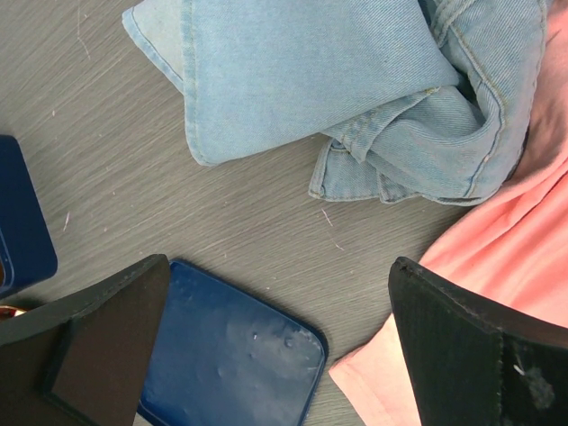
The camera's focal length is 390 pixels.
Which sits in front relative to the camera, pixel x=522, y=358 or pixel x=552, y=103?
pixel x=522, y=358

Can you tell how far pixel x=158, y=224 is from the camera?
393 millimetres

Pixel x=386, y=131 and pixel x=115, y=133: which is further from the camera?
pixel x=115, y=133

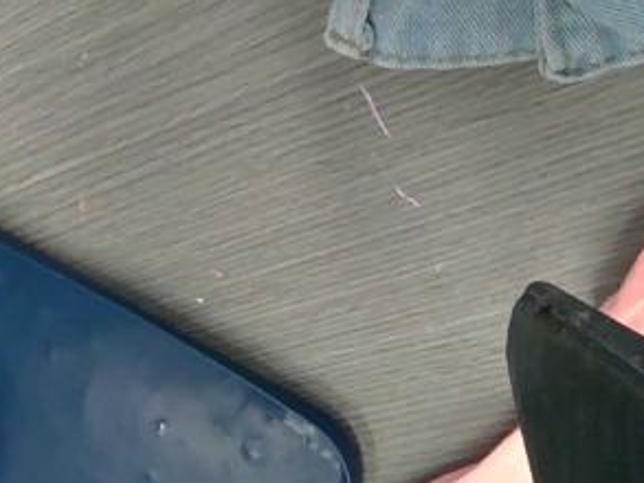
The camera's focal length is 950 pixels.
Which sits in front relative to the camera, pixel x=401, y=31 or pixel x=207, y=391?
pixel x=401, y=31

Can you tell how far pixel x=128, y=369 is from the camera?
321 millimetres

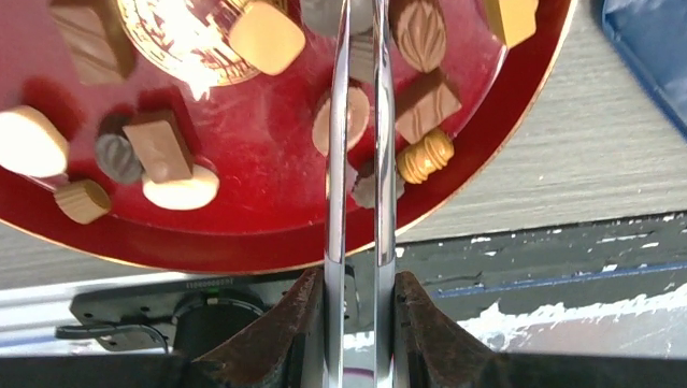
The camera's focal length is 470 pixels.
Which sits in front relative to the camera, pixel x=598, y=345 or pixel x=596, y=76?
pixel x=596, y=76

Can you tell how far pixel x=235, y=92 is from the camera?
229 millimetres

